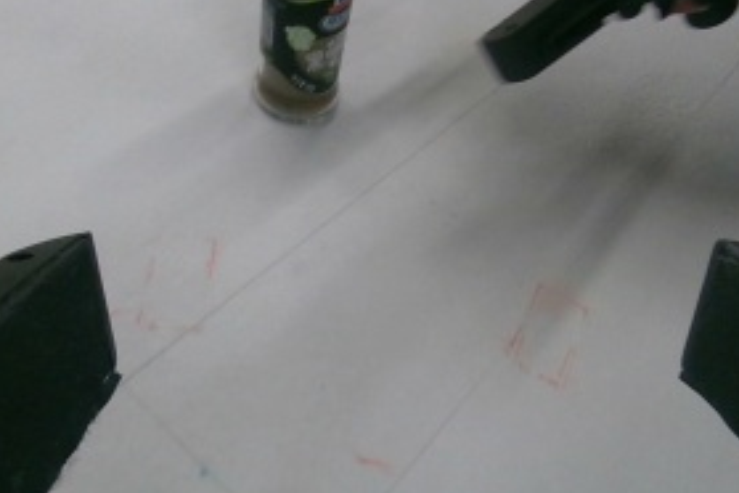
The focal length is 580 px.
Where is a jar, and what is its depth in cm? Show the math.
Position in the image: (300, 54)
Edges: (263, 53), (339, 59)
Span in the image = sqrt((339 - 263)**2 + (59 - 53)**2) = 76 px
Actual span ~ 3.3 cm
Distance from the camera = focal length * actual span / span in the image = 580 * 3.3 / 76 = 25.2 cm
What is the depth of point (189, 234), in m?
0.231
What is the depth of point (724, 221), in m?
0.297
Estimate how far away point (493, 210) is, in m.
0.270
